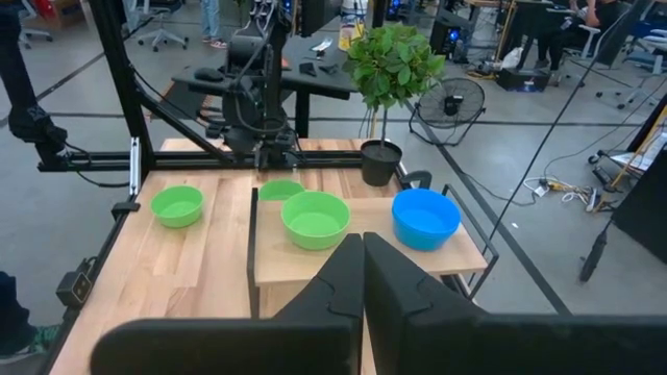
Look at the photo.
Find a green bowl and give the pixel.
(316,219)
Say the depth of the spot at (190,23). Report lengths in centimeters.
around 490 cm
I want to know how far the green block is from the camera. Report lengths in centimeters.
not in the image
